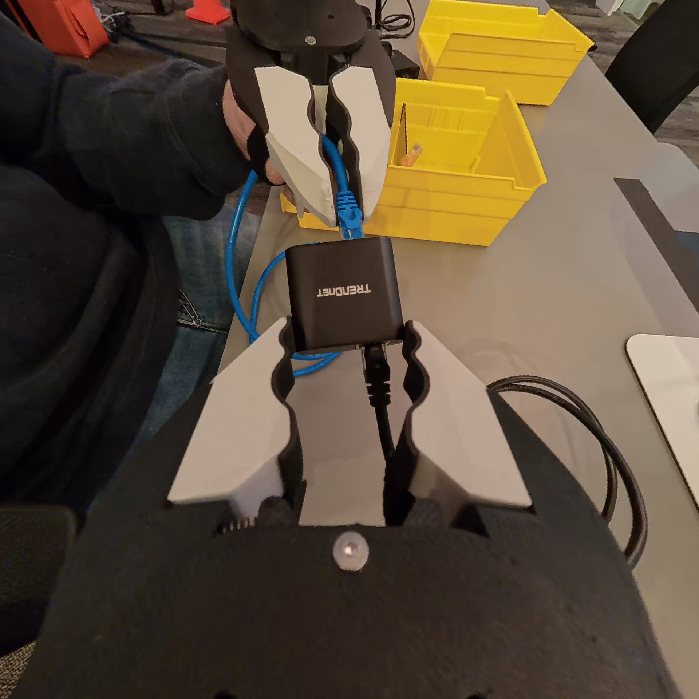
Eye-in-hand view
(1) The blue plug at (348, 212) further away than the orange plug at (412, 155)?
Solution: Nope.
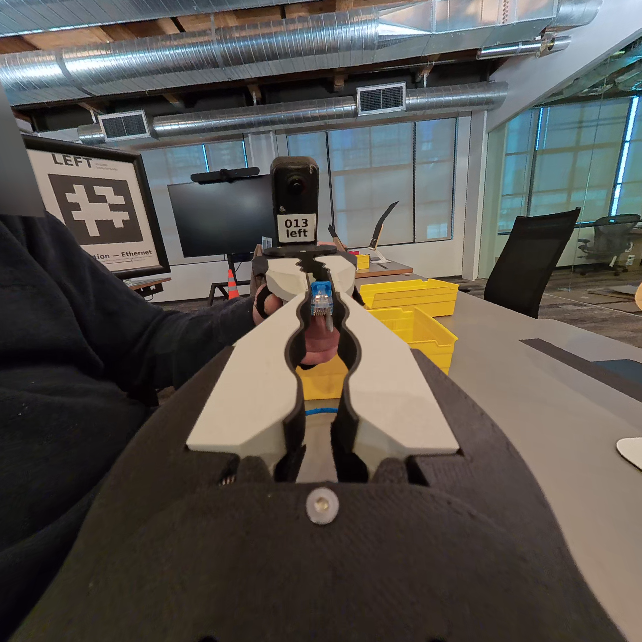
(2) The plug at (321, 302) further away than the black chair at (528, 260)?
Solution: Nope.
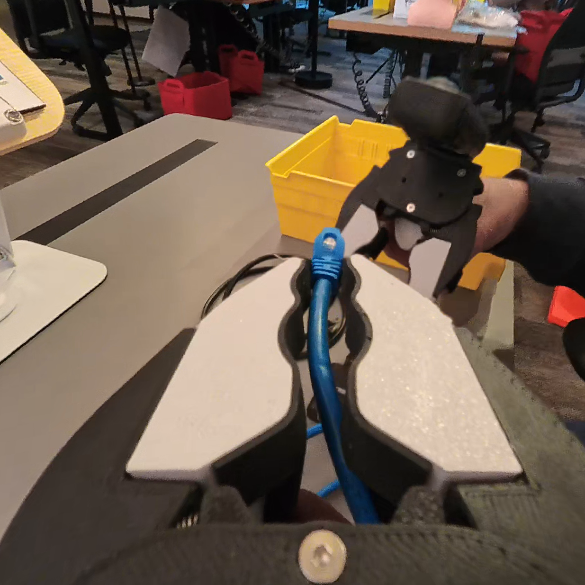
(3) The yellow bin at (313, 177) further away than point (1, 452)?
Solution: Yep.
